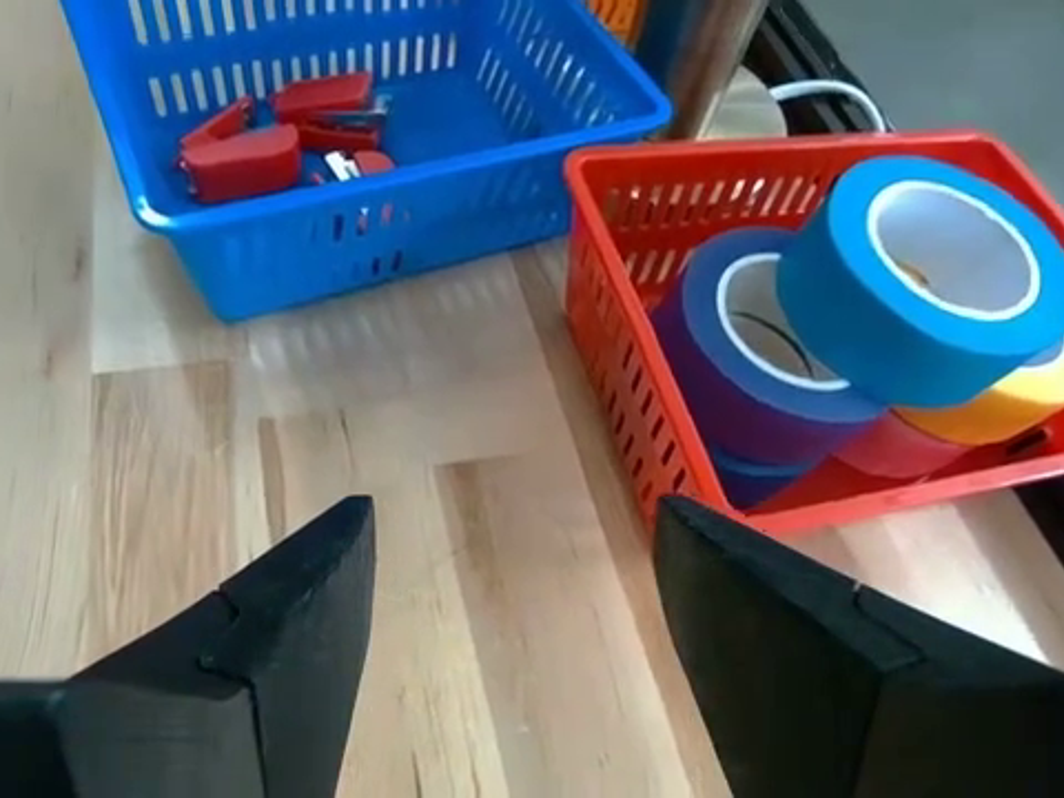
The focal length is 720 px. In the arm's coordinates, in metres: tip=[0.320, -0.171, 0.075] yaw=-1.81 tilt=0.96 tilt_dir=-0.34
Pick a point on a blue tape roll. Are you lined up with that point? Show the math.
Blue tape roll: at (927, 298)
Going straight down, the gripper lands at: (451, 662)
Offset right in the image ≈ 0.095 m
Offset up in the image ≈ 0.062 m
Image right, in the arm's axes = (cos(yaw), sin(yaw)) = (cos(-1.81), sin(-1.81)) = (-0.237, -0.972)
Image up, in the arm's axes = (-sin(yaw), cos(yaw)) = (0.972, -0.237)
Move = offset right × image right + offset up × image up = 0.095 × (-0.237, -0.972) + 0.062 × (0.972, -0.237) = (0.038, -0.107) m
Target = tip + move = (0.320, -0.171) + (0.038, -0.107) = (0.358, -0.278) m
Distance to move = √(0.038² + (-0.107)²) = 0.114 m
Lined up (within 0.02 m)? 0.114 ≥ 0.02, so no
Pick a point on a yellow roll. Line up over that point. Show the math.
Yellow roll: at (1051, 384)
Going straight down, the gripper lands at: (451, 662)
Offset right in the image ≈ 0.149 m
Offset up in the image ≈ 0.062 m
Image right, in the arm's axes = (cos(yaw), sin(yaw)) = (cos(-1.81), sin(-1.81)) = (-0.237, -0.972)
Image up, in the arm's axes = (-sin(yaw), cos(yaw)) = (0.972, -0.237)
Move = offset right × image right + offset up × image up = 0.149 × (-0.237, -0.972) + 0.062 × (0.972, -0.237) = (0.025, -0.160) m
Target = tip + move = (0.320, -0.171) + (0.025, -0.160) = (0.345, -0.331) m
Distance to move = √(0.025² + (-0.160)²) = 0.162 m
Lined up to begin with (within 0.02 m)? 0.162 ≥ 0.02, so no
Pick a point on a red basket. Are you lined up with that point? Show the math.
Red basket: at (661, 196)
Going straight down, the gripper lands at: (451, 662)
Offset right in the image ≈ 0.055 m
Offset up in the image ≈ 0.125 m
Image right, in the arm's axes = (cos(yaw), sin(yaw)) = (cos(-1.81), sin(-1.81)) = (-0.237, -0.972)
Image up, in the arm's axes = (-sin(yaw), cos(yaw)) = (0.972, -0.237)
Move = offset right × image right + offset up × image up = 0.055 × (-0.237, -0.972) + 0.125 × (0.972, -0.237) = (0.108, -0.083) m
Target = tip + move = (0.320, -0.171) + (0.108, -0.083) = (0.428, -0.254) m
Distance to move = √(0.108² + (-0.083)²) = 0.136 m
Lined up (within 0.02 m)? 0.136 ≥ 0.02, so no
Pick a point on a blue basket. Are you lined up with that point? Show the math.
Blue basket: at (515, 87)
Going straight down, the gripper lands at: (451, 662)
Offset right in the image ≈ 0.018 m
Offset up in the image ≈ 0.203 m
Image right, in the arm's axes = (cos(yaw), sin(yaw)) = (cos(-1.81), sin(-1.81)) = (-0.237, -0.972)
Image up, in the arm's axes = (-sin(yaw), cos(yaw)) = (0.972, -0.237)
Move = offset right × image right + offset up × image up = 0.018 × (-0.237, -0.972) + 0.203 × (0.972, -0.237) = (0.193, -0.066) m
Target = tip + move = (0.320, -0.171) + (0.193, -0.066) = (0.513, -0.237) m
Distance to move = √(0.193² + (-0.066)²) = 0.204 m
Lined up (within 0.02 m)? 0.204 ≥ 0.02, so no
